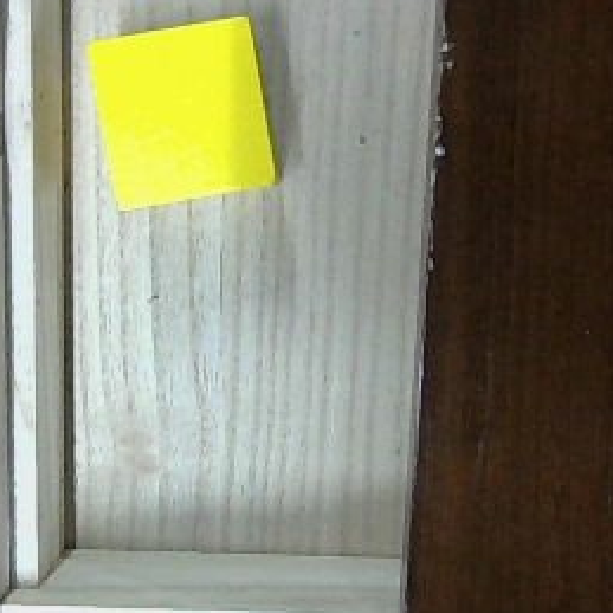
Operator: need width of the block
Robot: 4.9 cm.
Operator: From the camera, how far is the block?
Robot: 32.6 cm.
